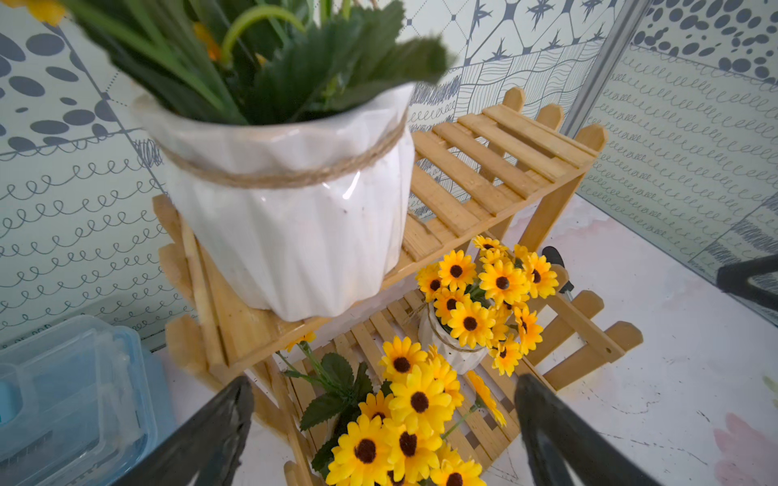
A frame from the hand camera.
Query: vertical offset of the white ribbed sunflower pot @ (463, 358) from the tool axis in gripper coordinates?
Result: 6.5 inches down.
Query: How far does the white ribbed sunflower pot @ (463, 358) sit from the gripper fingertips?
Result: Roughly 9.6 inches.
